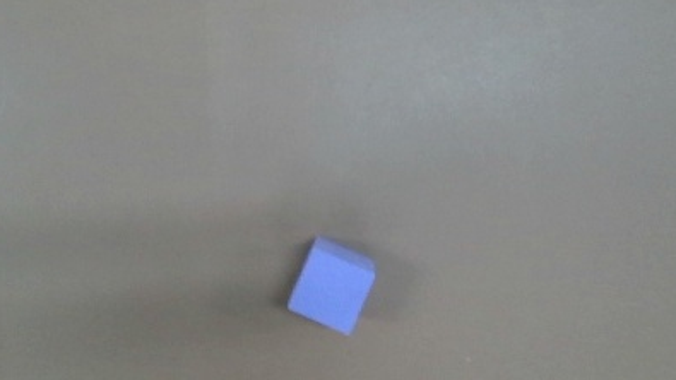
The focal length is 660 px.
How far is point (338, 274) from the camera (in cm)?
58.4
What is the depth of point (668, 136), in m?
0.629
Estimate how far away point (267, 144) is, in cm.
63.3
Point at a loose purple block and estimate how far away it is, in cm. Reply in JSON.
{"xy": [332, 285], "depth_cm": 58.5}
